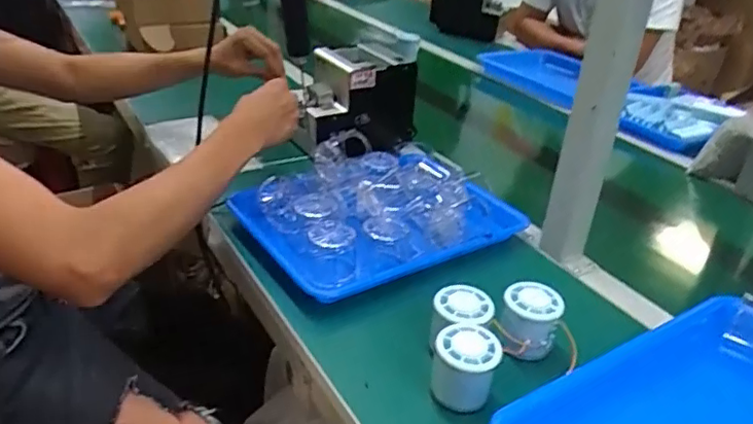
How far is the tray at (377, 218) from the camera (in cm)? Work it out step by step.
Edge pixels: (228, 200), (528, 225)
Physical span ≈ 38.6 cm
Span in the image = √((528 − 228)² + (225 − 200)²) = 301 px
Focal length ≈ 610 px
Depth = focal length × physical span / span in the image = 610 × 38.6 / 301 = 78.2 cm
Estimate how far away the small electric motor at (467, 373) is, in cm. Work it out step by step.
Edge pixels: (467, 322), (467, 413)
Physical span ≈ 8.2 cm
Span in the image = 413 − 322 = 91 px
Depth = focal length × physical span / span in the image = 610 × 8.2 / 91 = 55.0 cm
